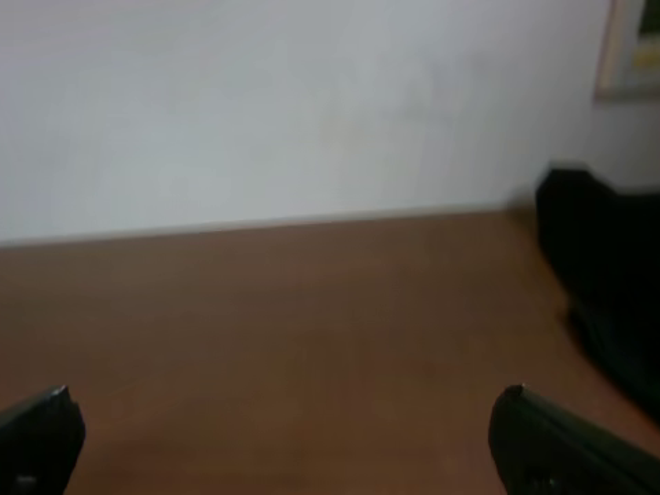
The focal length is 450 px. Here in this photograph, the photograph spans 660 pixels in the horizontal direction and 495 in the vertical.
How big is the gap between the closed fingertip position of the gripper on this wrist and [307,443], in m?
0.229

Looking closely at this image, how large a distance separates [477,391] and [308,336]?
5.70 inches

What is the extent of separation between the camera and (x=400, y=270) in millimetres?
499

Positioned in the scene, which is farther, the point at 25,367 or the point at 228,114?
the point at 228,114

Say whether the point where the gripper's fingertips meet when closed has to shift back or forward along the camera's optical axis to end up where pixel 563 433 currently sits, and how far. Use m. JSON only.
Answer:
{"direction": "back", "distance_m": 0.018}

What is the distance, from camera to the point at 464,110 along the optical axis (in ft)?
1.907

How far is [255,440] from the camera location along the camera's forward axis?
0.997ft

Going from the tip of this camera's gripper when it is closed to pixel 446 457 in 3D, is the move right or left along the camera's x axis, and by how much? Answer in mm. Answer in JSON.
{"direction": "right", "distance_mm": 83}

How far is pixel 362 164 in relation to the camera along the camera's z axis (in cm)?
60.8

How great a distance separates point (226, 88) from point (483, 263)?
0.372 meters

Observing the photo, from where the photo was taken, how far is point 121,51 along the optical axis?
0.527 meters

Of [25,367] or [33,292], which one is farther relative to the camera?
[33,292]

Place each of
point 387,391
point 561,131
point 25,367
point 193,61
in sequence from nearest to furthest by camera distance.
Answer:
point 387,391 < point 25,367 < point 193,61 < point 561,131

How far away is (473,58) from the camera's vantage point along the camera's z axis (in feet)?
1.817

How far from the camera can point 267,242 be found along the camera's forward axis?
1.895 feet

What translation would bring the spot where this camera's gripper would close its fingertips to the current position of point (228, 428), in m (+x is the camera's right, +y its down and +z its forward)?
(-0.063, 0.095, 0.220)

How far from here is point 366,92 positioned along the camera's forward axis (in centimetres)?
56.5

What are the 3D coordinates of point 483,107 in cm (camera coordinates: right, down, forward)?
(19.1, -17.6, 58.1)

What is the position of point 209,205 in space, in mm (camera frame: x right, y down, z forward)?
(-172, -60, 623)

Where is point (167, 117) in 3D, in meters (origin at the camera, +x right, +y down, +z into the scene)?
(-0.214, -0.171, 0.565)

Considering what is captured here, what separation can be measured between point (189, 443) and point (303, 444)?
8.0 cm

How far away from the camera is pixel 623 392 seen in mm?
334

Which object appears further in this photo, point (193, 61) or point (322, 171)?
point (322, 171)

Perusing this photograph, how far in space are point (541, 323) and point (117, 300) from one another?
422 millimetres

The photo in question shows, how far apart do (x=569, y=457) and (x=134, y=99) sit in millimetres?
604

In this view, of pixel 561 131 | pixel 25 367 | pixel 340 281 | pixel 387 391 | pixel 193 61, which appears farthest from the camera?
pixel 561 131

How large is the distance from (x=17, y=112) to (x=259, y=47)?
0.337 m
